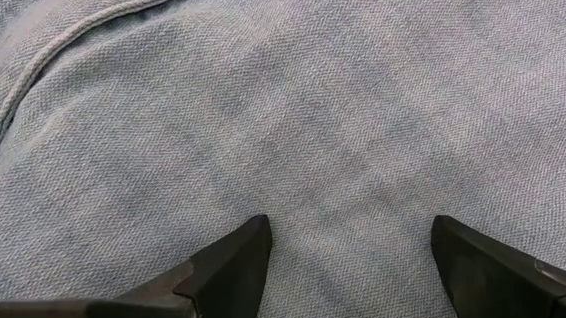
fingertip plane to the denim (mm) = 23
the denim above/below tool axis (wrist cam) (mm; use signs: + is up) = 37
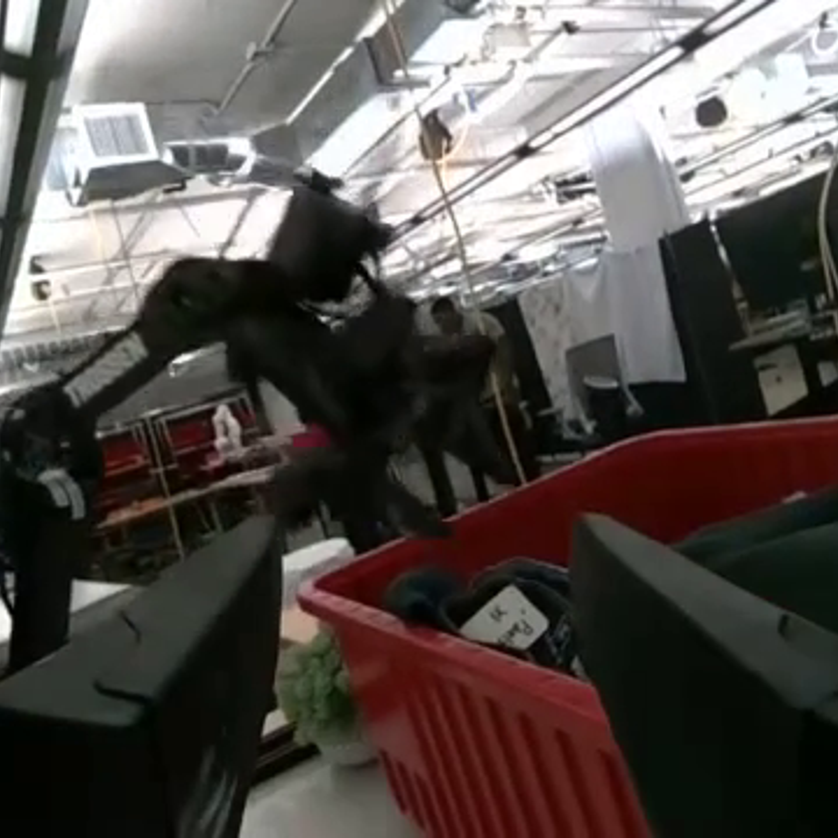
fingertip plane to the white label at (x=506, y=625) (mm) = 320
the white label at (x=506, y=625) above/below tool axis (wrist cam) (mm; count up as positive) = -242
